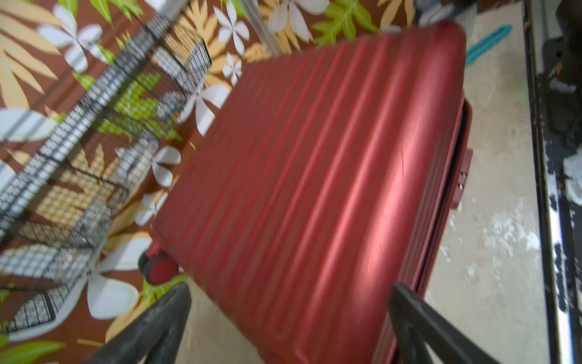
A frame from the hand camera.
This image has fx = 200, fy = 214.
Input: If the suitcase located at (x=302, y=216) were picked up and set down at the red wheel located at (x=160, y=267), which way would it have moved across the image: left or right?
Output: Left
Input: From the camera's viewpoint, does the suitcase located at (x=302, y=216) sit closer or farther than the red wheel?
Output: Closer
